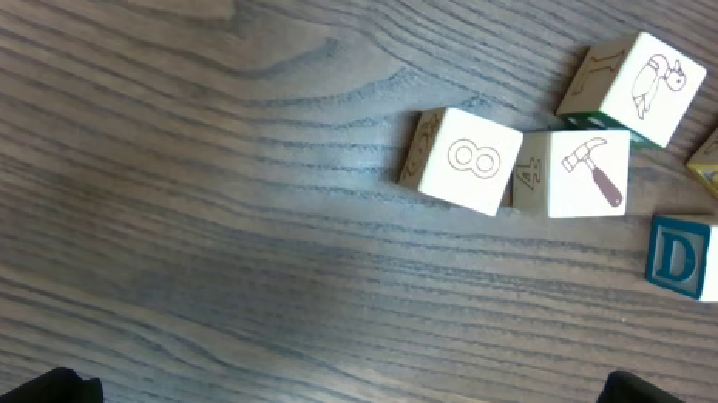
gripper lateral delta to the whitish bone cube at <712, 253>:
14.6 centimetres right
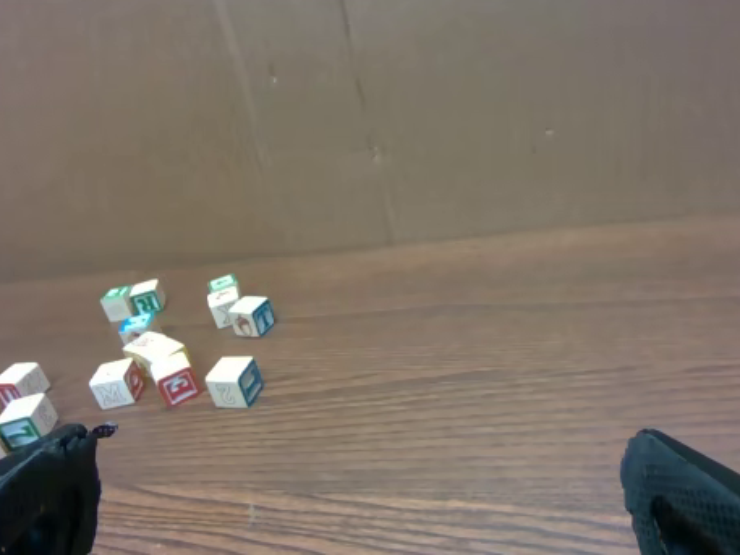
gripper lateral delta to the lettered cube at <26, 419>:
28.5 centimetres left
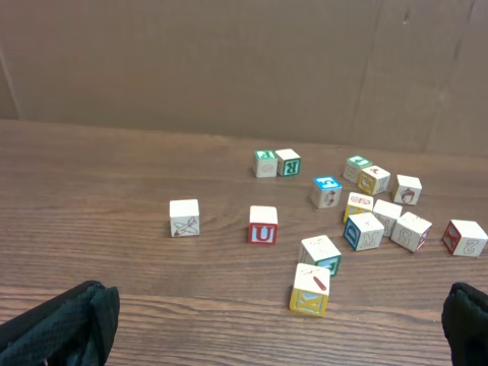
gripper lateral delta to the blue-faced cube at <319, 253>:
4.7 centimetres right
